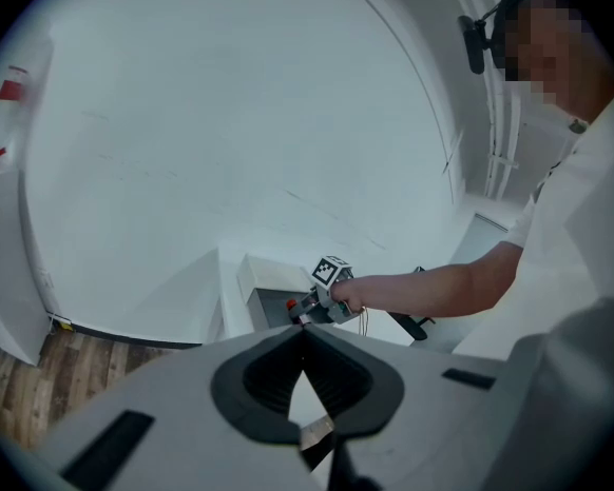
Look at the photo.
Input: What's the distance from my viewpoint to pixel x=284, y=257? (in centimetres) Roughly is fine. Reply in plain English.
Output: Estimated at 73 centimetres.
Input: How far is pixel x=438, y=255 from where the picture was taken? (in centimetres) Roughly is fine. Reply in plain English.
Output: Its depth is about 216 centimetres.
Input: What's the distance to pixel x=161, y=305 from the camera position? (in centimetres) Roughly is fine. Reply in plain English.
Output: It's roughly 52 centimetres from the lens.
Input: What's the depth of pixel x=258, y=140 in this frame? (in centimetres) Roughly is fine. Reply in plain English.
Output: Approximately 46 centimetres.
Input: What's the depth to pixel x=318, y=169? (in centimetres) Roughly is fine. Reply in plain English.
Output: Approximately 61 centimetres.
